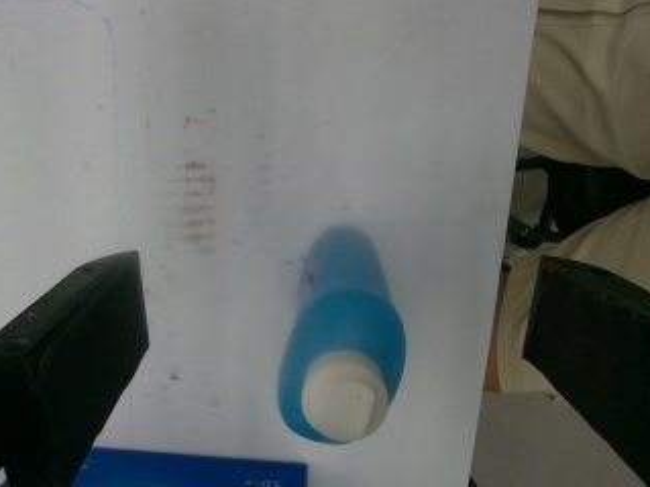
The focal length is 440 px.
Give me the width of the white cap, please. 31 mm
What's the z-distance of the white cap from the camera? 156 mm
